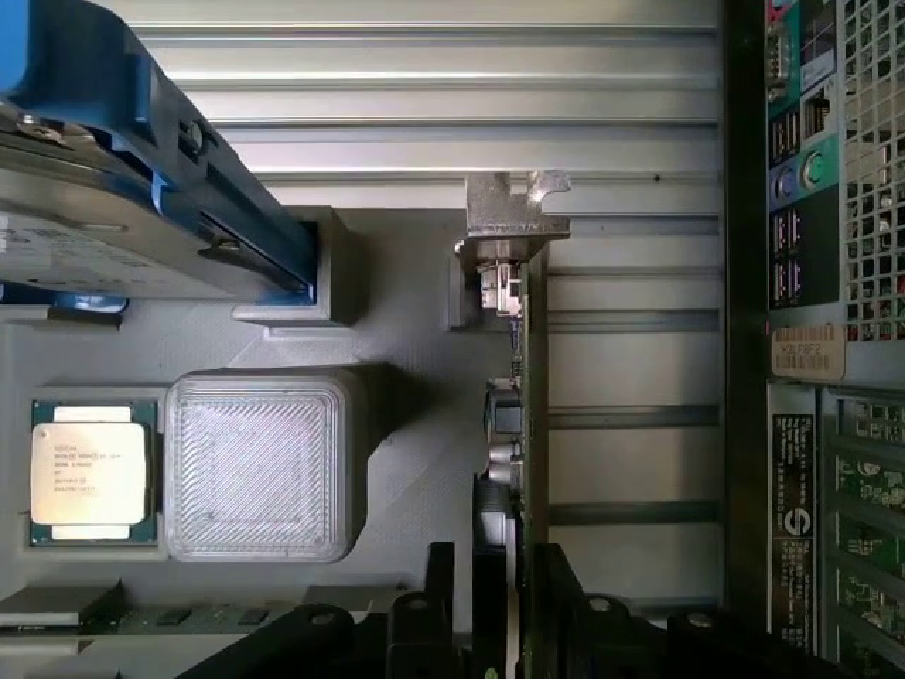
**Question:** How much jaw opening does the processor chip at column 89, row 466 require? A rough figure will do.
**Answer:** about 43 millimeters

